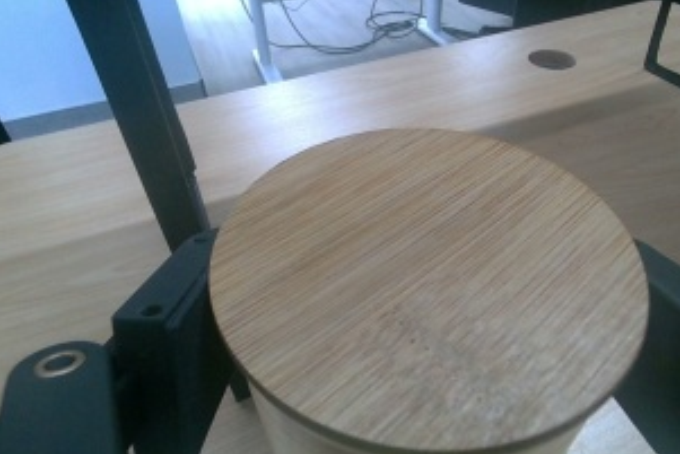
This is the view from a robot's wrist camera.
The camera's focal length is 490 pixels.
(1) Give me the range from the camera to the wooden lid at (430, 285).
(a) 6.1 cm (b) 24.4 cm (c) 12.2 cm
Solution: a
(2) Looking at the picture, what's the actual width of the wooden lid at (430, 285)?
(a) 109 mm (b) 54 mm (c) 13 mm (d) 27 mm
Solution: b
